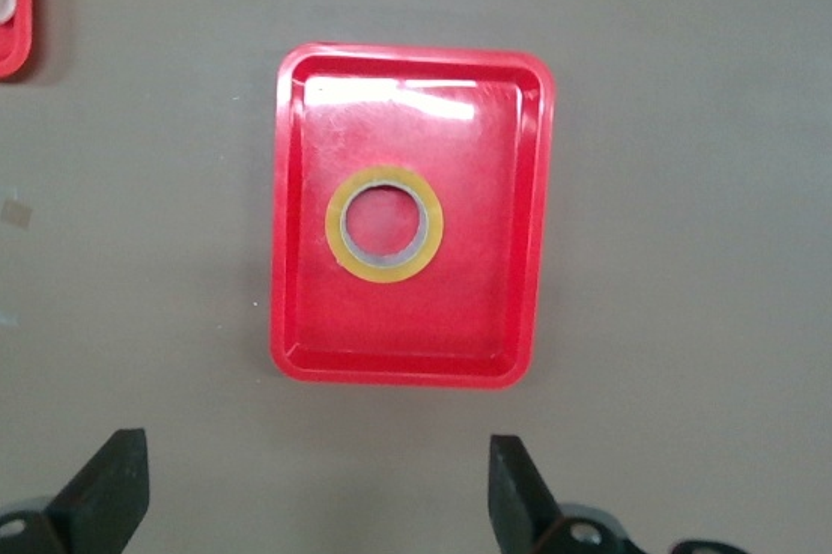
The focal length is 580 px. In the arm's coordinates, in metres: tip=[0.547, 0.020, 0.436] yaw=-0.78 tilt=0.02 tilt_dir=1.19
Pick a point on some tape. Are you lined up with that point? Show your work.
Tape: at (373, 267)
Going straight down, the gripper lands at: (349, 254)
Gap right in the image ≈ 0.023 m
Gap up in the image ≈ -0.012 m
Image right, in the arm's axes = (cos(yaw), sin(yaw)) = (cos(-0.78), sin(-0.78)) = (0.711, -0.703)
Image up, in the arm's axes = (-sin(yaw), cos(yaw)) = (0.703, 0.711)
Move = gap right × image right + gap up × image up = 0.023 × (0.711, -0.703) + (-0.012) × (0.703, 0.711) = (0.008, -0.025) m
New position = tip + move = (0.547, 0.020) + (0.008, -0.025) = (0.555, -0.005) m
Distance to move = √(0.008² + (-0.025)²) = 0.026 m
Lined up (within 0.02 m)? 0.026 ≥ 0.02, so no
